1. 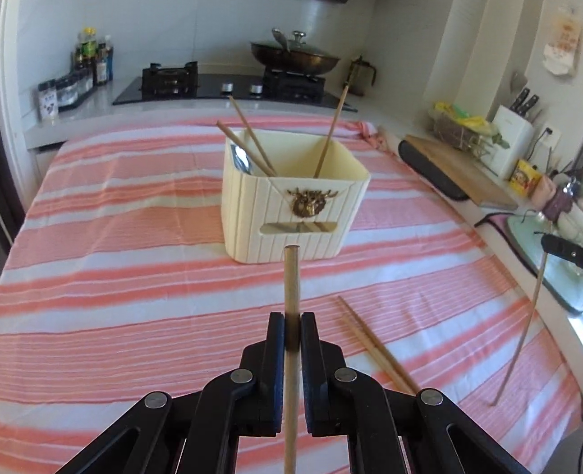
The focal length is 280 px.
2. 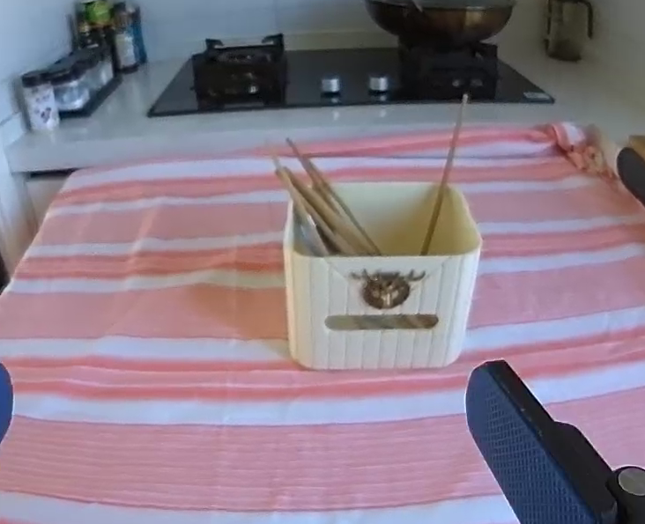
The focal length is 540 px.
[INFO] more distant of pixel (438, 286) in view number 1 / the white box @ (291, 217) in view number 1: Pixel (438, 286) in view number 1
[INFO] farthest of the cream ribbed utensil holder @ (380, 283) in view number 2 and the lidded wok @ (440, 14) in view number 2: The lidded wok
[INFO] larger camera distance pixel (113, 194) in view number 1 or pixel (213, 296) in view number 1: Pixel (113, 194) in view number 1
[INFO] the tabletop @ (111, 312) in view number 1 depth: 24.4 centimeters
